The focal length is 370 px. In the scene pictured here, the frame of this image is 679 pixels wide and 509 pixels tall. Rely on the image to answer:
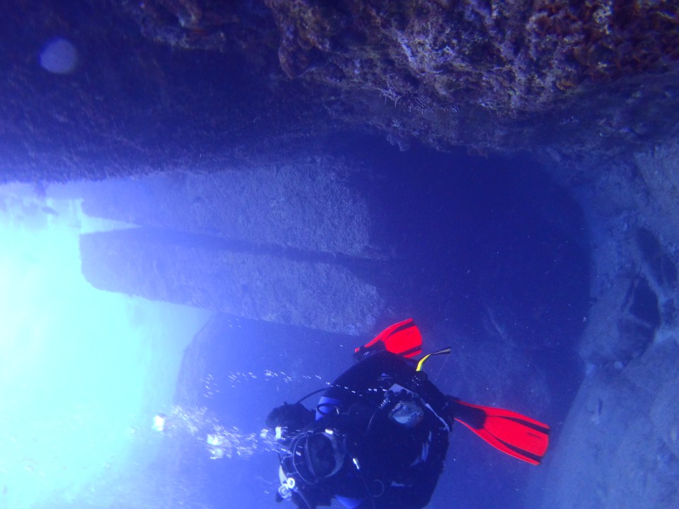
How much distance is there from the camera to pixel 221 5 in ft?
6.61

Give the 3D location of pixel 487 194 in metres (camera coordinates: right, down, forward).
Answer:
(1.71, -0.70, 4.23)

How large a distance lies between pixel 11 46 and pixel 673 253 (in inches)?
208

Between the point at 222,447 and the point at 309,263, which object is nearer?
the point at 309,263

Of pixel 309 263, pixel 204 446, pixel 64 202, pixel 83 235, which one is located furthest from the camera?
pixel 64 202

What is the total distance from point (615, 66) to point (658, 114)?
1285 mm

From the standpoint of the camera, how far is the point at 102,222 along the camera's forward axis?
626 inches

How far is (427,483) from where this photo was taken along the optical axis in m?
2.77

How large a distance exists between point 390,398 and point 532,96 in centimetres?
228

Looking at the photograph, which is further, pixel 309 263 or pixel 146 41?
pixel 309 263

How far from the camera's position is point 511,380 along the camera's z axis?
15.4 feet

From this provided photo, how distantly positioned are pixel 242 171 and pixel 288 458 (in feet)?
11.3

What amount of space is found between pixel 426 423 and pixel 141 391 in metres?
23.2

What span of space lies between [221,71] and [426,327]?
358 cm

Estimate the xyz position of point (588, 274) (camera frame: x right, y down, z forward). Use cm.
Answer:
(295, 24, 432)

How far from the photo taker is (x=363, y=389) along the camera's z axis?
299 cm

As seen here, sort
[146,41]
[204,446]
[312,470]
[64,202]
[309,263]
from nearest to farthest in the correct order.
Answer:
[146,41], [312,470], [309,263], [204,446], [64,202]

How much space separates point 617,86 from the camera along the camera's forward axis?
2154 mm

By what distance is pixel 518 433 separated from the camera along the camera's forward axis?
10.9 ft

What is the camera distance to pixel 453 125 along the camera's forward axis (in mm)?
3014

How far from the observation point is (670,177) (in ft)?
9.84

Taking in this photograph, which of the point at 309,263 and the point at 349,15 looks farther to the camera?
the point at 309,263

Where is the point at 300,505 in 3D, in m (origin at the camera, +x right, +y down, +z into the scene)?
(-0.30, 1.90, 2.78)
